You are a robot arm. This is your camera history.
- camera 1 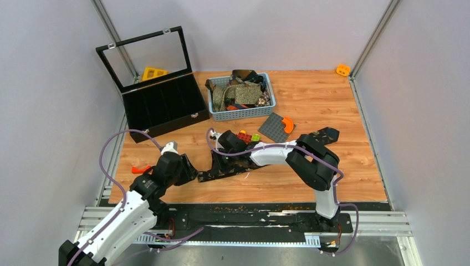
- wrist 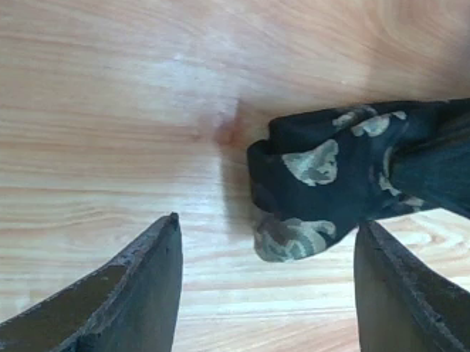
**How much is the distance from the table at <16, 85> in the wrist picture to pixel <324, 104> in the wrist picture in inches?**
About 4 in

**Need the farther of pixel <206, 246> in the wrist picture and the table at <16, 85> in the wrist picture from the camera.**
Pixel <206, 246> in the wrist picture

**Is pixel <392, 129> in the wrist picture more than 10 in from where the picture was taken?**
No

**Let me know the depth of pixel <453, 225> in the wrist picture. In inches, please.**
About 9 in

